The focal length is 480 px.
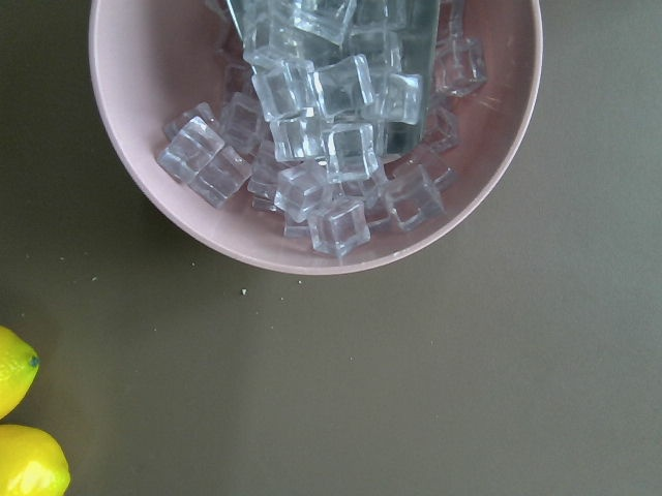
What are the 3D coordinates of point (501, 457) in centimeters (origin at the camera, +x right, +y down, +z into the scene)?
(11.6, 14.5, 32.8)

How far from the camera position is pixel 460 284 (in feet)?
1.046

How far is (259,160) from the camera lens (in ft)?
0.842

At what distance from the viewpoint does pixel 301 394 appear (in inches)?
12.77

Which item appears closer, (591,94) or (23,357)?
(23,357)

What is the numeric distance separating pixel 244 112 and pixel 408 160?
3.54 inches

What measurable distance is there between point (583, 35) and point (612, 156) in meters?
0.080

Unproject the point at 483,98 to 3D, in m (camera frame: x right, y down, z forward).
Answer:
(0.081, -0.079, 0.257)

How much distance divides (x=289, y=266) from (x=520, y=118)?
12.6 cm

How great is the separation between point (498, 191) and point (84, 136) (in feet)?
0.891

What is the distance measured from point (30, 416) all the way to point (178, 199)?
0.212 meters

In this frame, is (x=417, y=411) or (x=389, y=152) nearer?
(x=389, y=152)

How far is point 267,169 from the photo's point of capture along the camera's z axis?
25.4 centimetres

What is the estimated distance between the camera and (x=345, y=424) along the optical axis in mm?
326

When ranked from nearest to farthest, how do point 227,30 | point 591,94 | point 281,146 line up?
point 281,146 → point 227,30 → point 591,94

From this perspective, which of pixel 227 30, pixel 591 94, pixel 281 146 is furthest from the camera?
pixel 591 94

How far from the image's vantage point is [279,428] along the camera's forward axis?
1.070ft

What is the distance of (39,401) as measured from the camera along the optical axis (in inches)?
12.73

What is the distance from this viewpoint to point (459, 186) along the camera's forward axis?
24.0 cm

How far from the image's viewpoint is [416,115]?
22.4 cm

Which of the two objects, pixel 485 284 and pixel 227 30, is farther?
pixel 485 284

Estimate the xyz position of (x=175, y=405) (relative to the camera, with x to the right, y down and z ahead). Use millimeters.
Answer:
(-106, 108, 324)

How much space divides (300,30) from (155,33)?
0.268 feet
